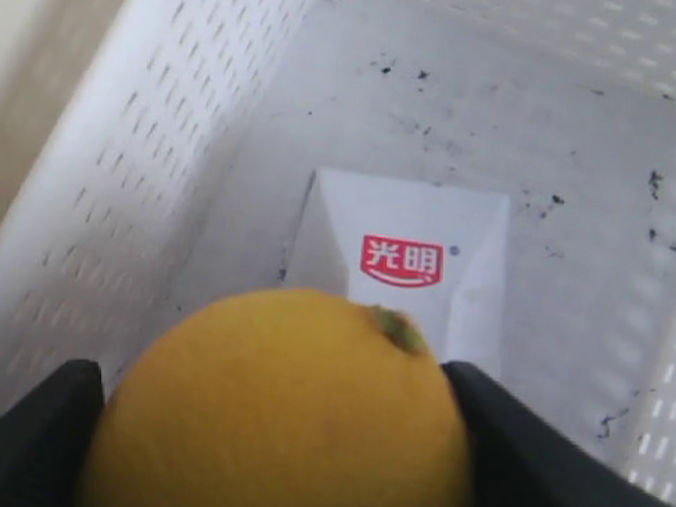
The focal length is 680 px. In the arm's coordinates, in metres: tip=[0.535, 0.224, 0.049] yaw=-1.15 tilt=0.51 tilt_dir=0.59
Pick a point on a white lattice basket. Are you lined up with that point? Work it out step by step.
White lattice basket: pixel (486, 53)
Spot straight below the gripper: (273, 412)
Error right in the picture ≈ 0.057 m
Error up in the picture ≈ 0.095 m
Picture right, in the arm's axes = (cos(yaw), sin(yaw)) = (cos(-1.15), sin(-1.15)) = (0.408, -0.913)
Picture up, in the arm's axes = (-sin(yaw), cos(yaw)) = (0.913, 0.408)
Move = error right × picture right + error up × picture up = 0.057 × (0.408, -0.913) + 0.095 × (0.913, 0.408) = (0.110, -0.013) m
Goal = tip + move = (0.535, 0.224) + (0.110, -0.013) = (0.645, 0.211) m
Length of the move = √(0.110² + (-0.013)²) = 0.111 m
Lined up (within 0.02 m)? 0.111 ≥ 0.02, so no
